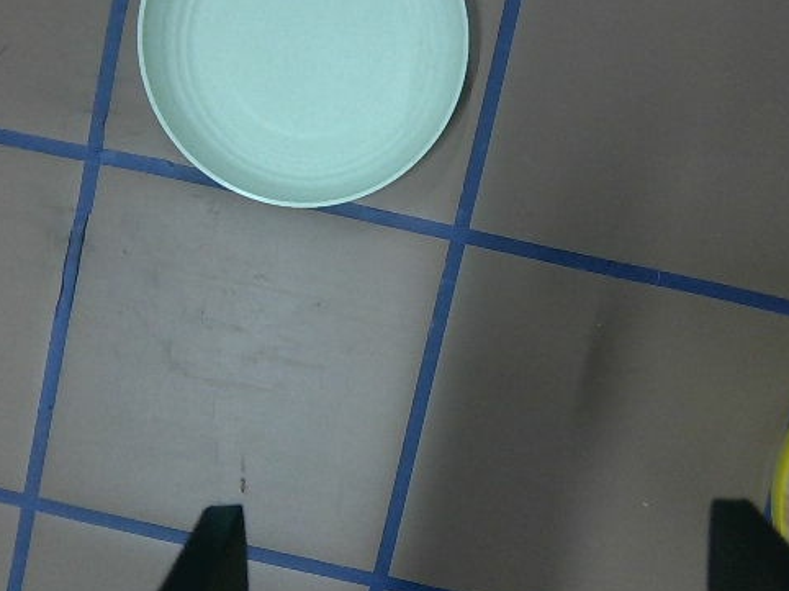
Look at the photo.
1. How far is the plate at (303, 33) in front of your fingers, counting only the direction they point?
0.336 m.
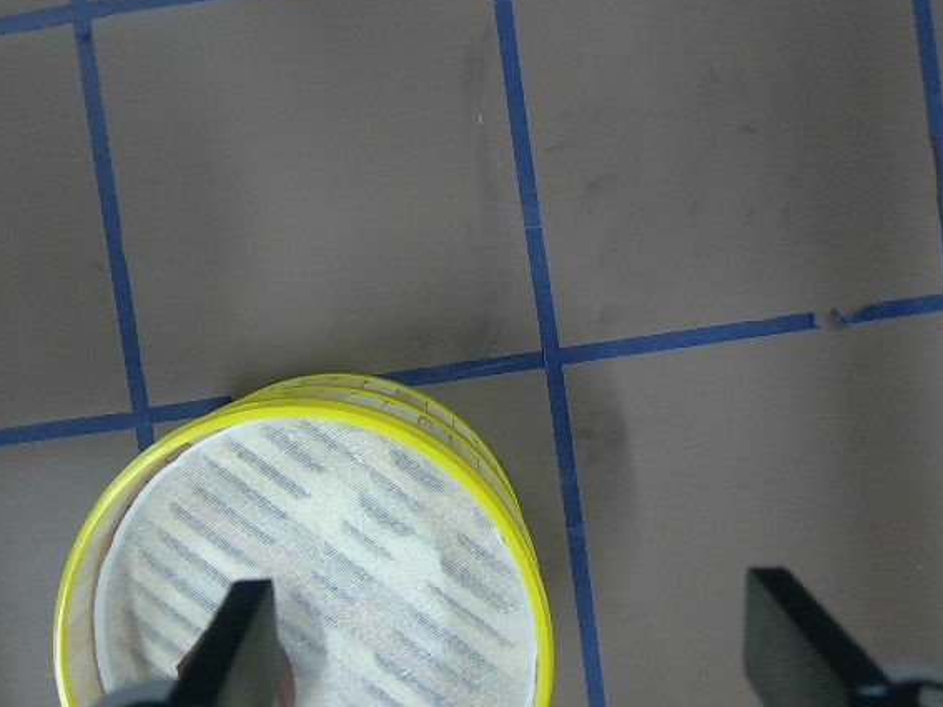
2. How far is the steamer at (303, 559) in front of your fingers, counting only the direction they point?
0.205 m.
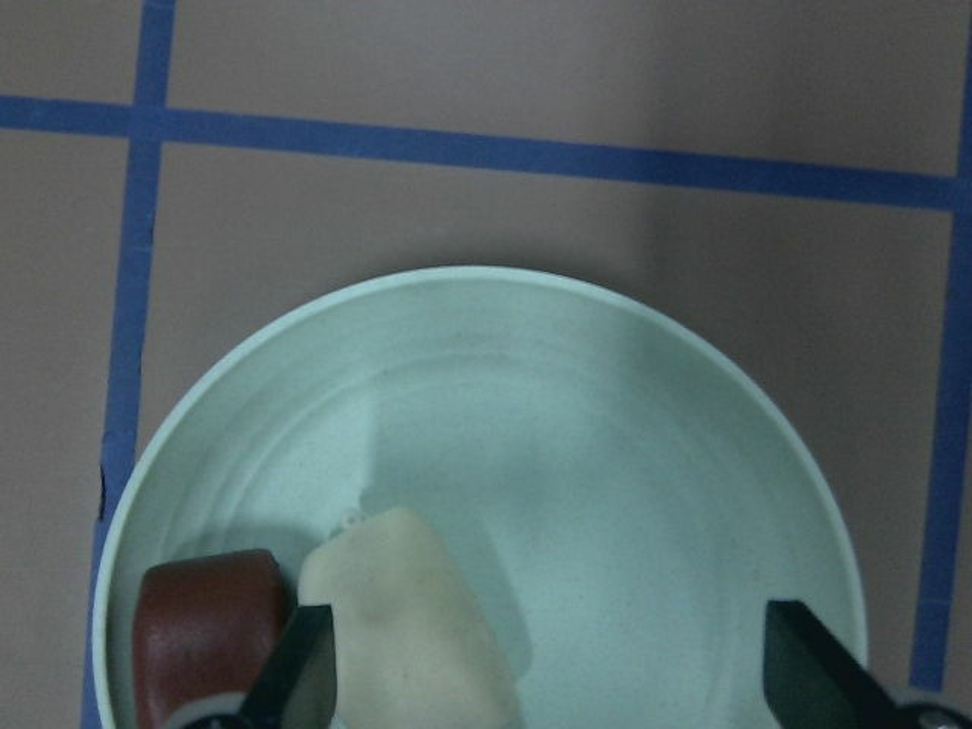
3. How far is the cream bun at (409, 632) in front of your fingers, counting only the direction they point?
0.040 m.
